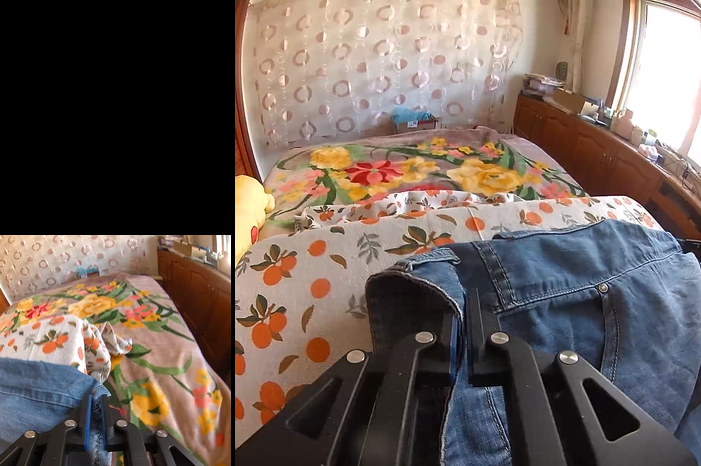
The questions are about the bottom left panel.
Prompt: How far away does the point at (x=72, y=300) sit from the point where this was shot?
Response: 86.7 cm

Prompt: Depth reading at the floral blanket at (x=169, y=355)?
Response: 45.3 cm

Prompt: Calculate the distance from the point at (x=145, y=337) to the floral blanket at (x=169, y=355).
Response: 13.1 cm

